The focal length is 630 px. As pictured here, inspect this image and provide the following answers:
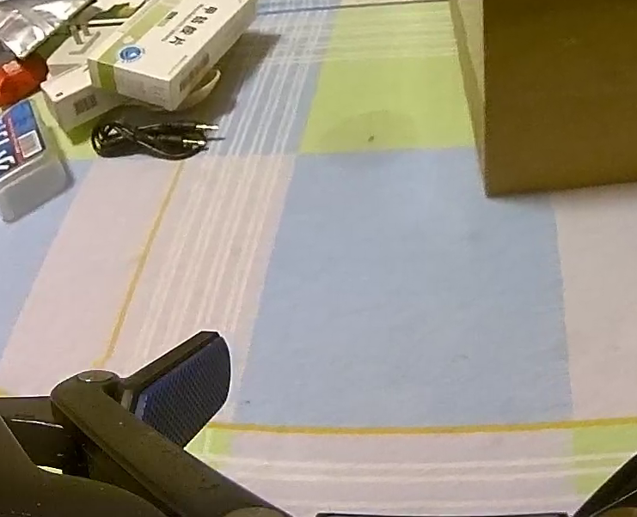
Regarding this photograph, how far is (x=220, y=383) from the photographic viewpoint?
12.7 centimetres

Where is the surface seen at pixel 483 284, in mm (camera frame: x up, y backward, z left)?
(-13, -305, -79)

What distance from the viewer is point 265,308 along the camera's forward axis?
12.66 inches

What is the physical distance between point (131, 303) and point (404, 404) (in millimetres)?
156

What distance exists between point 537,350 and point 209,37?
0.950 ft

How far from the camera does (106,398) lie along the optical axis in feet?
0.29

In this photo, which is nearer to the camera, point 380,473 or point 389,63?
point 380,473

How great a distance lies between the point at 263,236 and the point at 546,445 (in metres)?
0.18

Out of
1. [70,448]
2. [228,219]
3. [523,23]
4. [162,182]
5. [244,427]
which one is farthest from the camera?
[162,182]

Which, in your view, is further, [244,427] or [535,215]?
[535,215]

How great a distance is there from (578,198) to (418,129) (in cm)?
10.9

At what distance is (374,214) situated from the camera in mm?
347

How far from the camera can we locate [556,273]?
300 millimetres

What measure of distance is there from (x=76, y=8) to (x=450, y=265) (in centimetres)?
39.2

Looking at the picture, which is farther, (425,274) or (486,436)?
(425,274)

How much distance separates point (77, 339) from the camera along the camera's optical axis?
330mm

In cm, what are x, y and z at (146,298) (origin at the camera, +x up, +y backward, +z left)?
(-2.3, -33.9, 9.3)

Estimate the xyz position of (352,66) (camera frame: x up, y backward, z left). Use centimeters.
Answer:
(13.3, -43.7, -2.2)

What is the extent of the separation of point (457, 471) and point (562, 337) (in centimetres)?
8.0

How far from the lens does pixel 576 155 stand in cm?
30.9

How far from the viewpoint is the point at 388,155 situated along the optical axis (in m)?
0.37

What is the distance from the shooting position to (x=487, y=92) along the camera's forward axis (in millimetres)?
283

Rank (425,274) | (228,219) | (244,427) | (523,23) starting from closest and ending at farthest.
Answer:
(523,23), (244,427), (425,274), (228,219)
